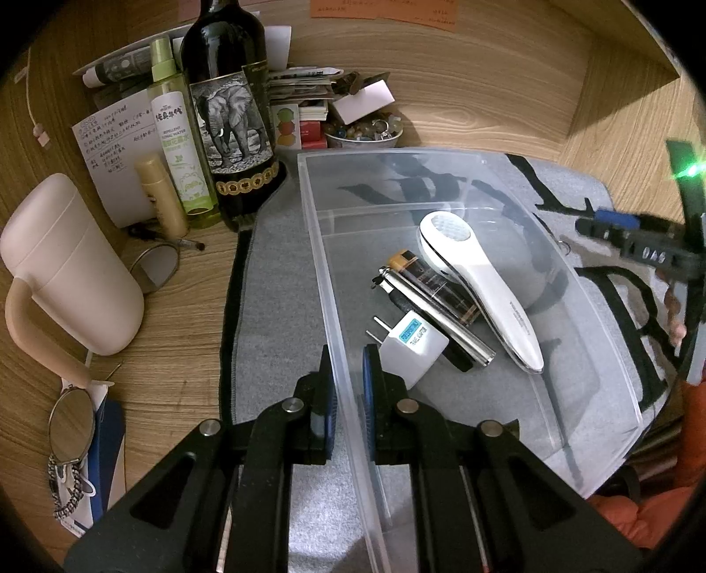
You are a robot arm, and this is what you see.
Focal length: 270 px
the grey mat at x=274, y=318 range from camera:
0.191 m.
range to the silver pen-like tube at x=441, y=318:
0.175 m.
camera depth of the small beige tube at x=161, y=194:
0.211 m.
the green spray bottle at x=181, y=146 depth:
0.190 m.
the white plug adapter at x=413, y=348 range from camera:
0.137 m.
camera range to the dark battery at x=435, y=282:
0.194 m.
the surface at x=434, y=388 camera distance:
0.163 m.
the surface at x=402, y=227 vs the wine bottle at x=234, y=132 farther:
The surface at x=402, y=227.
